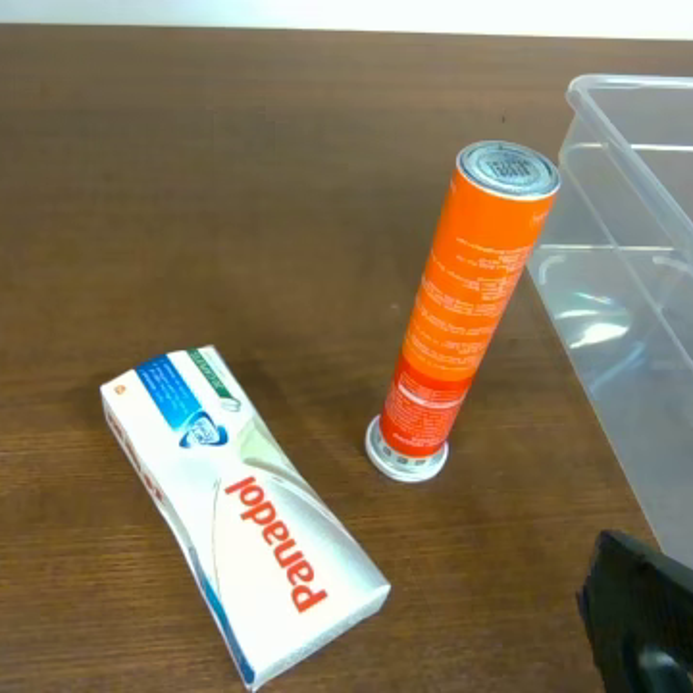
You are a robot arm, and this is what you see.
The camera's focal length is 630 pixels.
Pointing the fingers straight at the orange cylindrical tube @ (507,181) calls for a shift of 0.057 m right and 0.040 m up.
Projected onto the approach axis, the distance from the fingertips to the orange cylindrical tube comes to 0.092 m.
